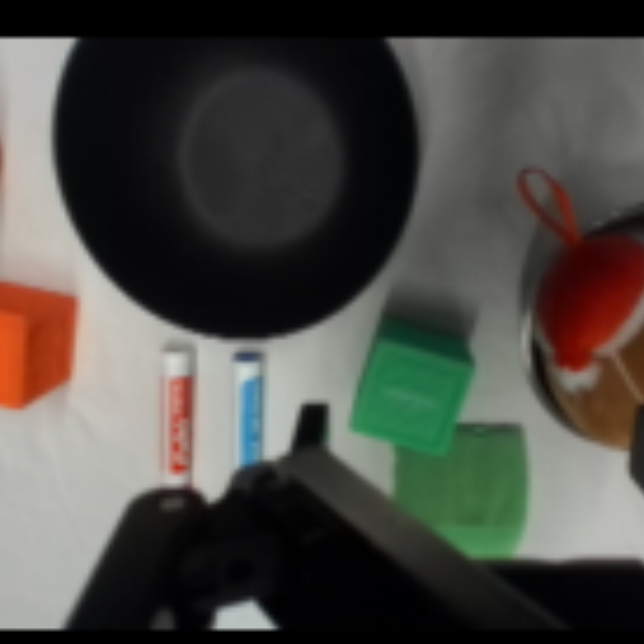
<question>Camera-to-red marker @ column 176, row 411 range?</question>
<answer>Estimated at 0.355 meters.</answer>
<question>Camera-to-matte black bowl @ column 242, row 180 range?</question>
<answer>Estimated at 0.330 meters.</answer>
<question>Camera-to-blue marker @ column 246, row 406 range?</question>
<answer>Estimated at 0.347 meters.</answer>
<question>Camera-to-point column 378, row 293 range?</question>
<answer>Estimated at 0.335 meters.</answer>
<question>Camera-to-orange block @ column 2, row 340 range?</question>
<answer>Estimated at 0.318 meters.</answer>
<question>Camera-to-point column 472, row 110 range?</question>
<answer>Estimated at 0.306 meters.</answer>
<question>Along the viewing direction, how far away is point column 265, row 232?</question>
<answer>That's 0.335 meters.</answer>
